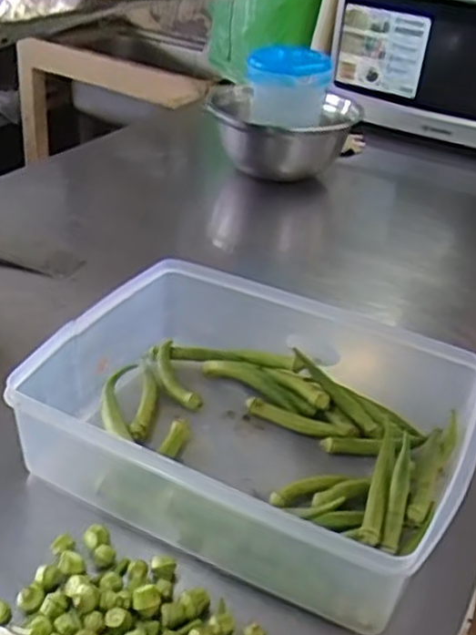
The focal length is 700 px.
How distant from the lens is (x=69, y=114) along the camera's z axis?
2.223 meters

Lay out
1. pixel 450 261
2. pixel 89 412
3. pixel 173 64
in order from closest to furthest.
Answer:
pixel 89 412
pixel 450 261
pixel 173 64

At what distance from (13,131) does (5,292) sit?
1.503m

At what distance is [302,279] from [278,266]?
54mm

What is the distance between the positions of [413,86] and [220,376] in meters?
1.041

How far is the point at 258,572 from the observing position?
0.546m

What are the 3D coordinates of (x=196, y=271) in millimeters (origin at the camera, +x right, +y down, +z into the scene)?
(-47, -50, 782)

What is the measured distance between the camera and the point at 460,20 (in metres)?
1.421

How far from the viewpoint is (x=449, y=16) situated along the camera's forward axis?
4.681 ft

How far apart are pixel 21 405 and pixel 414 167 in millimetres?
1229

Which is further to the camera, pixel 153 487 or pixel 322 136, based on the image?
pixel 322 136

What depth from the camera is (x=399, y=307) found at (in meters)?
0.961

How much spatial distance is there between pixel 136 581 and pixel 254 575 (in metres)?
0.093

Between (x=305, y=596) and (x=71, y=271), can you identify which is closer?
(x=305, y=596)

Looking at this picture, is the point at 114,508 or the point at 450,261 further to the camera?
the point at 450,261

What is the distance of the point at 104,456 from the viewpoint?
1.811ft

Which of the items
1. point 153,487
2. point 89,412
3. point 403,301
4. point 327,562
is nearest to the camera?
point 327,562

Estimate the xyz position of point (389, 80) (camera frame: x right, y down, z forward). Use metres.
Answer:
(0.333, -0.518, 1.563)

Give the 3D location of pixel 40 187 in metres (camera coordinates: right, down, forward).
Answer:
(-0.389, -0.256, 1.390)

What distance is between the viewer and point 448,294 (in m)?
1.023

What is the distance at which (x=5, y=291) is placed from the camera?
3.023 feet

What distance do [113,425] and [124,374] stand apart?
0.106 metres

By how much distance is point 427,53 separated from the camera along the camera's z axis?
4.949ft
